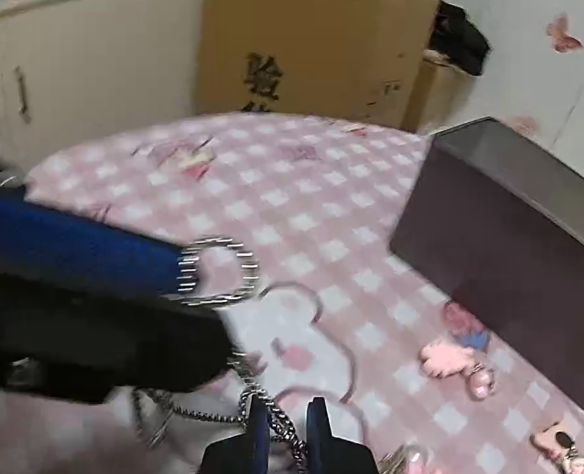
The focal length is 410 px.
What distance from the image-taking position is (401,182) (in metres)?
0.275

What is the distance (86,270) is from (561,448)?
189mm

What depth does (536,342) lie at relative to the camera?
0.167m

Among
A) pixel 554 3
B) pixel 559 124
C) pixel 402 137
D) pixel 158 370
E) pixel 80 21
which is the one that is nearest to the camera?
pixel 158 370

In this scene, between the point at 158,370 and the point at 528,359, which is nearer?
the point at 158,370

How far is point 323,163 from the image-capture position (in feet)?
0.898

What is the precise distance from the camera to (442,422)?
0.142 m

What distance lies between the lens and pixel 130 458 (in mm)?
110

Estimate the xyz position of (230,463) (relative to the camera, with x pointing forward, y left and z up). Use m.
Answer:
(0.082, 0.014, -0.050)

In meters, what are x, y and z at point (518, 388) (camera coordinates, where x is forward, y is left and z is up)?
(0.159, -0.104, -0.065)

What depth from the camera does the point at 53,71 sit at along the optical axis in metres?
0.693

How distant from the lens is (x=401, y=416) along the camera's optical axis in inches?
5.55

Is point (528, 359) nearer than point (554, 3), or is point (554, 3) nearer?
point (528, 359)

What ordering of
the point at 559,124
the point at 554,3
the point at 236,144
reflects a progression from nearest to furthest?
the point at 236,144
the point at 554,3
the point at 559,124

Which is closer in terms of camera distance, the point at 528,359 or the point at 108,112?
the point at 528,359

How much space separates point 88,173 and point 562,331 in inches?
10.37

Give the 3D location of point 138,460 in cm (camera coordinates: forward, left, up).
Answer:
(11.0, 4.9, -6.9)

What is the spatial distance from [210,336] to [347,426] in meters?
0.094

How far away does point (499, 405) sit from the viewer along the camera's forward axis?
15.1cm

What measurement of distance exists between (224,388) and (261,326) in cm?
3.3

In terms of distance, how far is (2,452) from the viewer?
99 millimetres

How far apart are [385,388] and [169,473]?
0.086 meters

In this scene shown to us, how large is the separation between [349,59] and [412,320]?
67.5 centimetres
